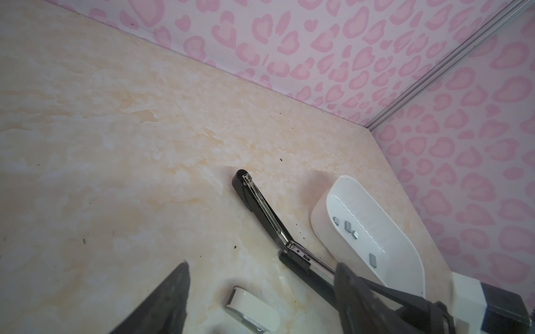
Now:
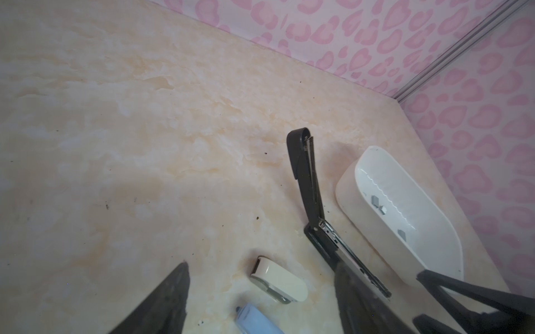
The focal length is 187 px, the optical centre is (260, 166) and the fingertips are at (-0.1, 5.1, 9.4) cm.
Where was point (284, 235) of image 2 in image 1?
[260, 263]
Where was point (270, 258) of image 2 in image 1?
[245, 288]
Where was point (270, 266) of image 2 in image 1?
[244, 297]
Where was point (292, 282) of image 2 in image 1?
[266, 312]
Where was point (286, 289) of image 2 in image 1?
[260, 320]
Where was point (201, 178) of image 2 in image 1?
[181, 209]
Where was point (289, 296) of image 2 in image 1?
[263, 326]
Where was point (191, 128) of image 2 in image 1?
[174, 159]
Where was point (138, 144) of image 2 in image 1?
[119, 176]
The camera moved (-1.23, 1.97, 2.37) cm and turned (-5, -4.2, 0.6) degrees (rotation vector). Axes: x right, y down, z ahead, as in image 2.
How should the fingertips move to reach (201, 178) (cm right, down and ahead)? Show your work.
Same point in image 1: (181, 209)
Lens distortion: small, but non-square pixels can throw off triangulation
Depth by eye ≈ 26.8 cm
Right of the camera = (x − centre x) × depth ÷ focal length = (201 − 260) × 26.8 ÷ 187 = -8.5 cm
Down from the camera = (y − centre y) × depth ÷ focal length = (178 − 166) × 26.8 ÷ 187 = 1.7 cm
Offset = (right, down, depth) − fingertips = (-8.5, 1.7, 26.8) − (-0.1, 5.1, 9.4) = (-8.4, -3.4, 17.4) cm
Between the fingers? no
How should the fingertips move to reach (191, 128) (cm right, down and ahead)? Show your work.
Same point in image 1: (174, 159)
Lens distortion: small, but non-square pixels can throw off triangulation
Depth by eye ≈ 29.9 cm
Right of the camera ≈ -11.0 cm
Down from the camera ≈ -5.7 cm
Offset = (right, down, depth) − fingertips = (-11.0, -5.7, 29.9) − (-0.1, 5.1, 9.4) = (-10.9, -10.8, 20.5) cm
Between the fingers? no
